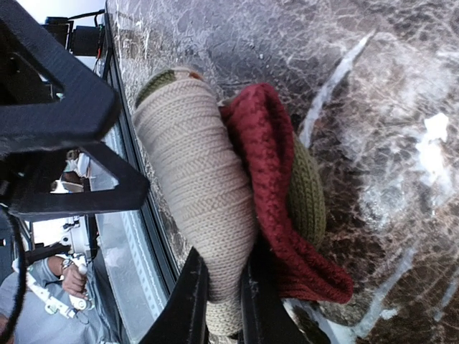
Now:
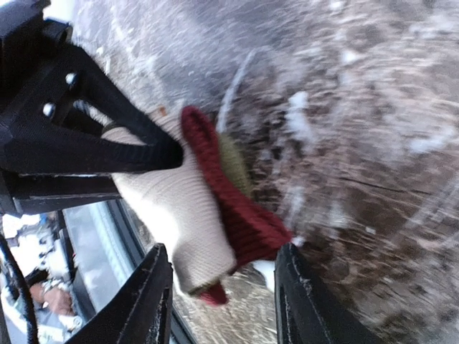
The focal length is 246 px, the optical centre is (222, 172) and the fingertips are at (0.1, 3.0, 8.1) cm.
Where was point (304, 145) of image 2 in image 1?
[435, 194]
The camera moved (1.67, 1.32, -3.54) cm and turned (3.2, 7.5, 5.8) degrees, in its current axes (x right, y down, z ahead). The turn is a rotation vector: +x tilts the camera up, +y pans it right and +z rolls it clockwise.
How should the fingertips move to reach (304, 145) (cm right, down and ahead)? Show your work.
Same point in image 1: (435, 194)
Lens distortion: too large to triangulate
Estimated depth: about 8.7 cm
Right of the camera = (x - centre x) * depth / focal length = (304 - 222) * 8.7 / 246 = 2.9 cm
Down from the camera = (y - centre y) * depth / focal length = (145 - 172) * 8.7 / 246 = -1.0 cm
Offset = (right, down, depth) - fingertips = (2.9, -1.0, 8.7) - (0.1, 3.0, 8.1) = (2.8, -4.0, 0.6) cm
Is that point where the fingertips would close? no
